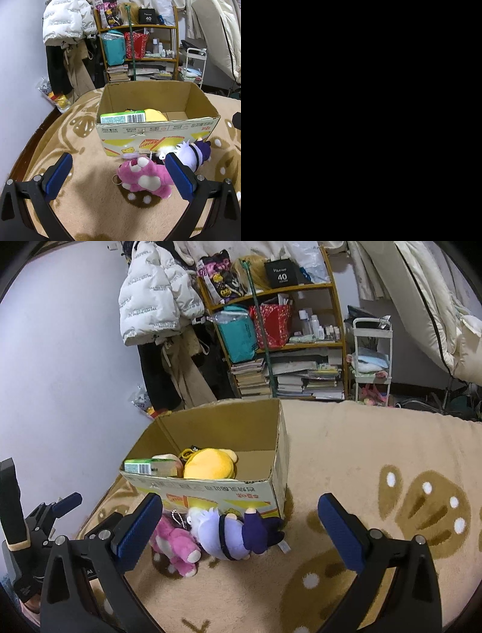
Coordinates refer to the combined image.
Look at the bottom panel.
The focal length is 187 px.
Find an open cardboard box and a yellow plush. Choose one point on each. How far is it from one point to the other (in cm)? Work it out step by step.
Open cardboard box: at (211, 488), depth ≈ 19.9 cm
Yellow plush: at (209, 465), depth ≈ 29.9 cm
Difference across the image ≈ 2.2 cm
Depth difference = 29.9 − 19.9 = 10.0 cm
Distance = √(difference across the image² + depth difference²) = √(2.2² + 10.0²) = 10.2 cm
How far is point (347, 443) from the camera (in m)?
0.307
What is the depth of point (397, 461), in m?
0.237
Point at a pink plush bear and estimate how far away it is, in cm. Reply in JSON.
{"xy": [178, 546], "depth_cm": 20.9}
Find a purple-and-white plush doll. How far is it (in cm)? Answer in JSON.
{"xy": [232, 533], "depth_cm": 19.7}
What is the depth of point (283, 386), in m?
1.052
